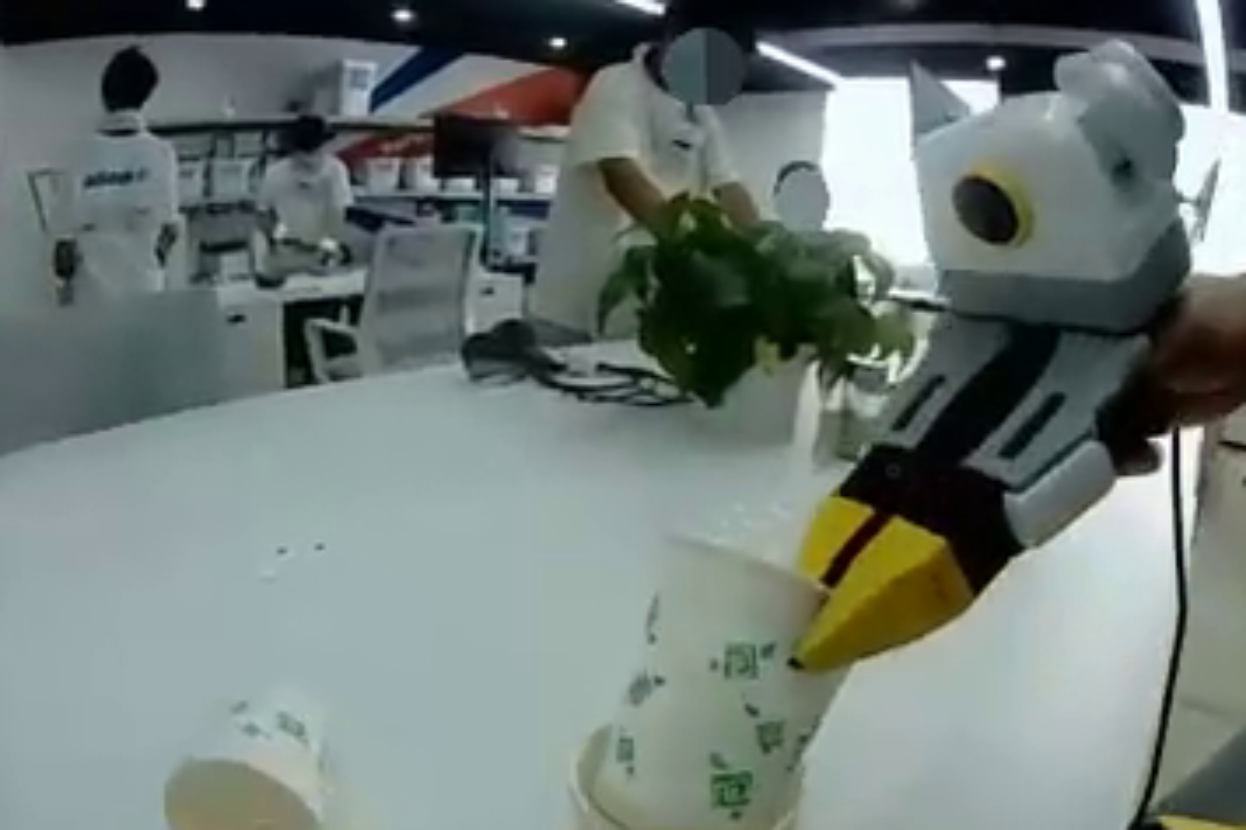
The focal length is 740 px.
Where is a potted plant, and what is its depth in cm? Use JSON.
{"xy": [743, 302], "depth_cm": 81.9}
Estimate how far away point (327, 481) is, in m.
0.701
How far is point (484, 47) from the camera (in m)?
5.071
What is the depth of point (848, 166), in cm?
573.1
